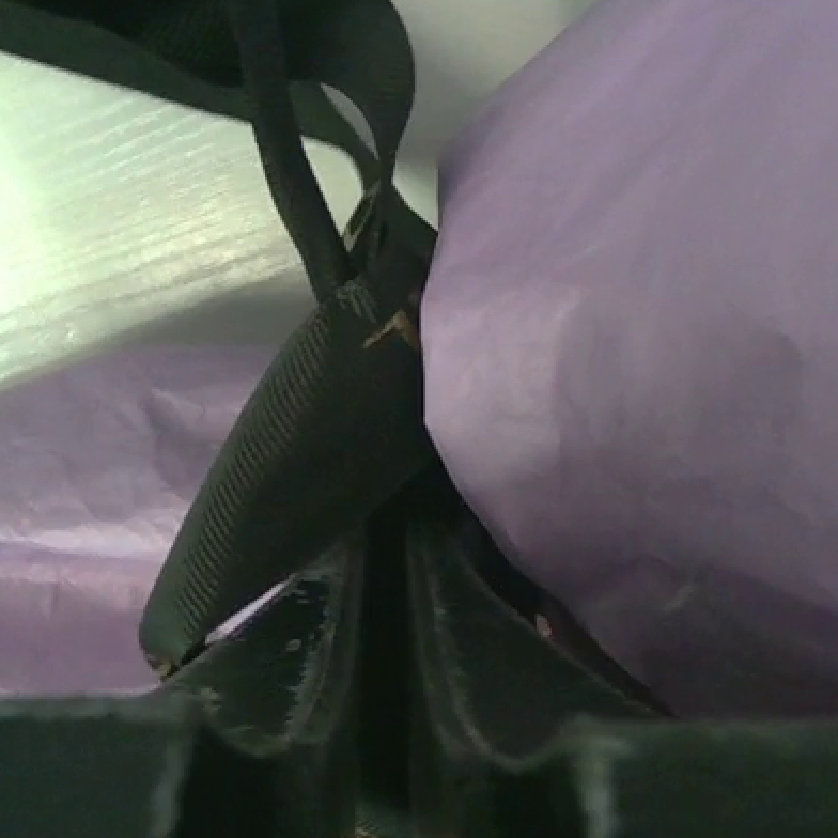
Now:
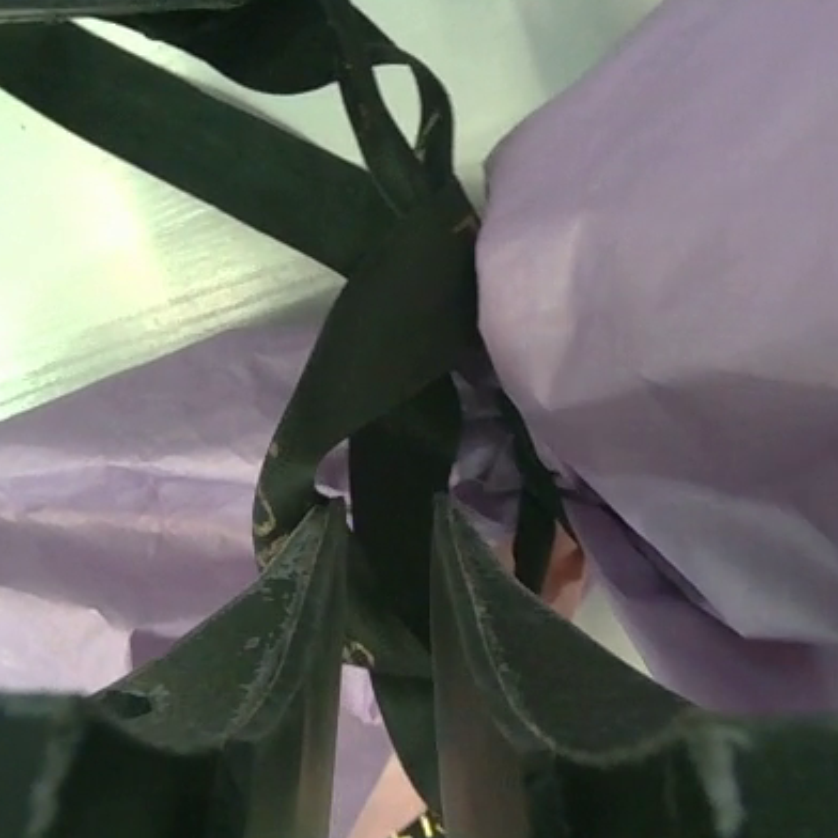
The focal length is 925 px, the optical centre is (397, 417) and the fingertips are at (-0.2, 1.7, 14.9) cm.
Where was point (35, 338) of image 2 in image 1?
out of view
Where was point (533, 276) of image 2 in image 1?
[498, 365]
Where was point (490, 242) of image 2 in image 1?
[440, 305]
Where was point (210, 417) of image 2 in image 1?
[98, 480]
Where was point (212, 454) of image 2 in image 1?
[104, 530]
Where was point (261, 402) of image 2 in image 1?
[162, 463]
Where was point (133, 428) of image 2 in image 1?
[4, 487]
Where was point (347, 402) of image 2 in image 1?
[266, 536]
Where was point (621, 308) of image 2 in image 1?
[607, 420]
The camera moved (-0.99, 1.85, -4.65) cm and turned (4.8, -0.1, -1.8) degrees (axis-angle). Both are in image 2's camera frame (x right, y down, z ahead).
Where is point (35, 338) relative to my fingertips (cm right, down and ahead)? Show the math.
Same point in image 1: out of view, so can't triangulate
Depth by eye ≈ 25.7 cm
Right of the camera = (x - centre x) · depth / focal length = (35 - 397) · 25.7 / 925 = -10.1 cm
Down from the camera = (y - centre y) · depth / focal length = (338 - 417) · 25.7 / 925 = -2.2 cm
Offset = (right, down, depth) - fingertips = (-10.1, -2.2, 25.7) - (-0.2, 1.7, 14.9) = (-9.9, -3.9, 10.8) cm
Between the fingers? no
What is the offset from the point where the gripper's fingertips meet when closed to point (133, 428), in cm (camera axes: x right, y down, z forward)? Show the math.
Same point in image 1: (4, 487)
Lens distortion: small
With the camera's turn undone = (4, 487) rotated by (-4.8, 0.1, 1.8) degrees = (-1, 553)
Parallax in x = -1 - 133 = -134 px
Pixels from centre = -1 - 397 = -398 px
Depth = (focal length · move right - pixels from centre · move ahead) / parallax = (925 · (-0.99) - (-398) · (-4.65)) / (-134) = (-915.75 - 1850.7) / (-134) = -2766.45 / (-134) = 20.6 cm
Right of the camera = (x - centre x) · depth / focal length = (133 - 397) · 20.6 / 925 = -5.9 cm
Down from the camera = (y - centre y) · depth / focal length = (428 - 417) · 20.6 / 925 = 0.2 cm
Offset = (right, down, depth) - fingertips = (-5.9, 0.2, 20.6) - (-0.2, 1.7, 14.9) = (-5.7, -1.5, 5.7) cm
Between the fingers? no
